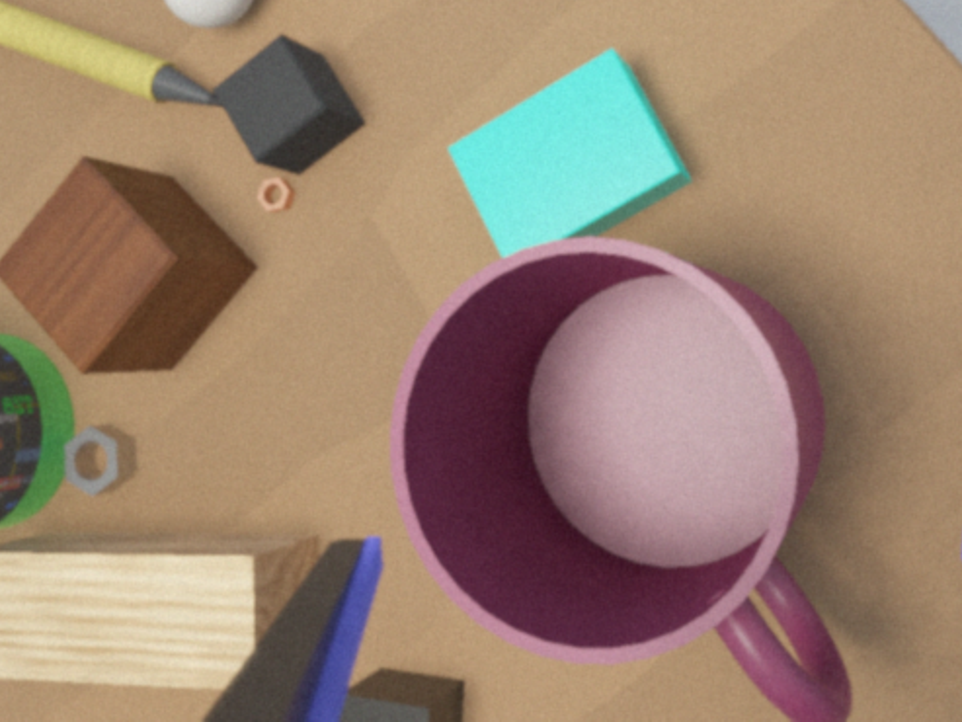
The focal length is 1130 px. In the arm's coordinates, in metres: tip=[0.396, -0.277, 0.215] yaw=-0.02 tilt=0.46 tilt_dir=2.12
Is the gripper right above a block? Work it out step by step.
Block: pixel (570, 159)
Where the gripper would land: (793, 433)
Gap right in the picture ≈ -0.057 m
Gap up in the picture ≈ 0.077 m
Picture right, in the arm's axes = (cos(yaw), sin(yaw)) = (cos(-0.02), sin(-0.02)) = (1.000, -0.020)
Picture up, in the arm's axes = (-sin(yaw), cos(yaw)) = (0.020, 1.000)
Move = gap right × picture right + gap up × picture up = -0.057 × (1.000, -0.020) + 0.077 × (0.020, 1.000) = (-0.055, 0.078) m
Target = tip + move = (0.396, -0.277) + (-0.055, 0.078) = (0.341, -0.199) m
Length of the move = √((-0.055)² + 0.078²) = 0.095 m
Lined up (within 0.02 m)? 0.095 ≥ 0.02, so no
